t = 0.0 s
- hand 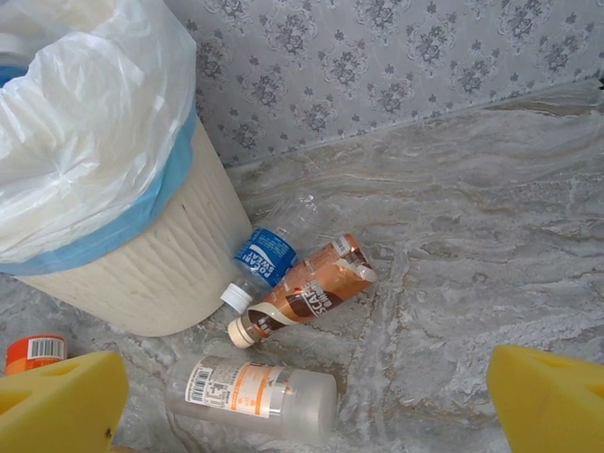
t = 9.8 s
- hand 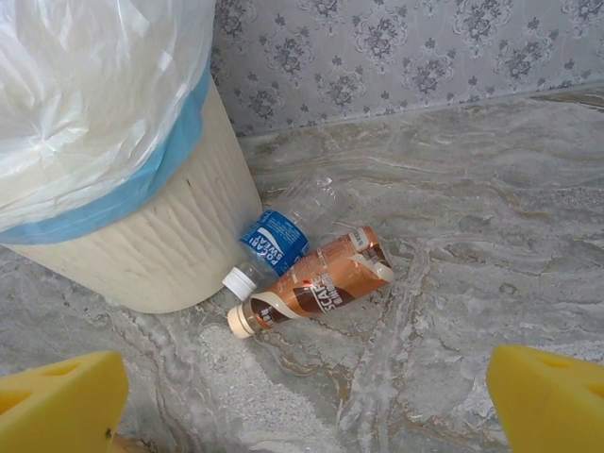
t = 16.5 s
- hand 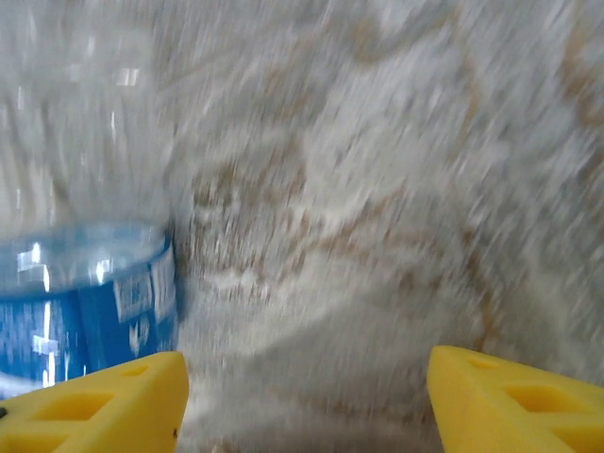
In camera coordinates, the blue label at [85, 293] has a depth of 101 millimetres.
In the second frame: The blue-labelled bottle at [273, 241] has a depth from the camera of 360 millimetres.
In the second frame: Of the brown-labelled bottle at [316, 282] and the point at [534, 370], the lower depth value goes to the point at [534, 370].
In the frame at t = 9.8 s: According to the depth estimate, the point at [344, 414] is 315 millimetres from the camera.
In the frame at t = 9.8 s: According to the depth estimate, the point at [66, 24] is 172 millimetres from the camera.
